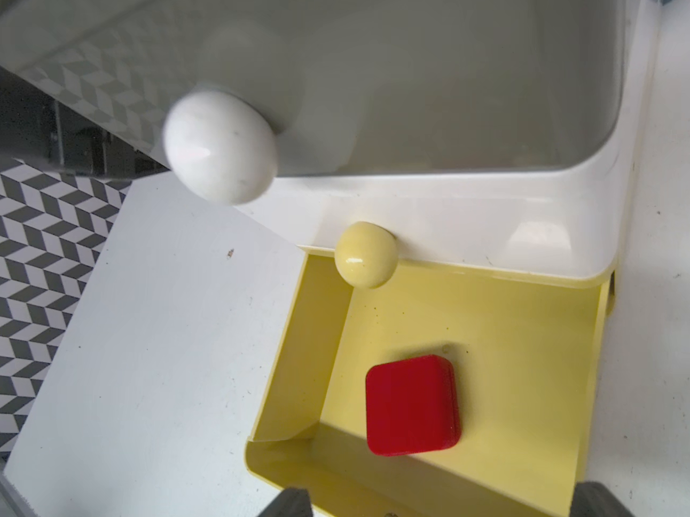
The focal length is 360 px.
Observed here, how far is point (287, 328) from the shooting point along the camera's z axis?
0.804 feet

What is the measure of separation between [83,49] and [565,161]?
0.127 m

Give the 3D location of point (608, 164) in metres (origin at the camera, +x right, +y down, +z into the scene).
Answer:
(0.066, -0.022, 0.081)

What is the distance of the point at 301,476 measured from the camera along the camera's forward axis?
0.746 feet

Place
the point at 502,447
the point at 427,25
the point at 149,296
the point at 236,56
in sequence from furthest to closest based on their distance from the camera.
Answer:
the point at 149,296
the point at 502,447
the point at 236,56
the point at 427,25

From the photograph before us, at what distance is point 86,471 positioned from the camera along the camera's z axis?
43.2 centimetres

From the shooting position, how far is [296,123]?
4.26 inches

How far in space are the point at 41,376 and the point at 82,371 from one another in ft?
0.530

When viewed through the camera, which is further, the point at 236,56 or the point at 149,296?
the point at 149,296

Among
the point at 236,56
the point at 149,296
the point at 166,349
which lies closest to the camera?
the point at 236,56

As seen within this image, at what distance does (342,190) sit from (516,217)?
0.064 metres

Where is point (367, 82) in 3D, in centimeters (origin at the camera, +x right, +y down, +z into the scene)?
(0.6, -3.5, 8.2)

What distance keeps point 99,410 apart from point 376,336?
378mm

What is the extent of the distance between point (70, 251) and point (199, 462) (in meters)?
0.454

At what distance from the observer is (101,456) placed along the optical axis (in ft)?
1.397

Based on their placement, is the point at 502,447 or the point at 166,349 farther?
the point at 166,349

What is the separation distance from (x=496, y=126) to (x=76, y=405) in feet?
1.924

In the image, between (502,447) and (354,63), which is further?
(502,447)

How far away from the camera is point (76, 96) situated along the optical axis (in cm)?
13.7

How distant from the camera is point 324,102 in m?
0.095

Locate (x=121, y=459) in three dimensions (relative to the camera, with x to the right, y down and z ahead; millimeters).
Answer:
(-224, 195, 402)

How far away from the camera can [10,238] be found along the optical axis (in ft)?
1.976

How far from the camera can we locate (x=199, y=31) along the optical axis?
0.089 metres
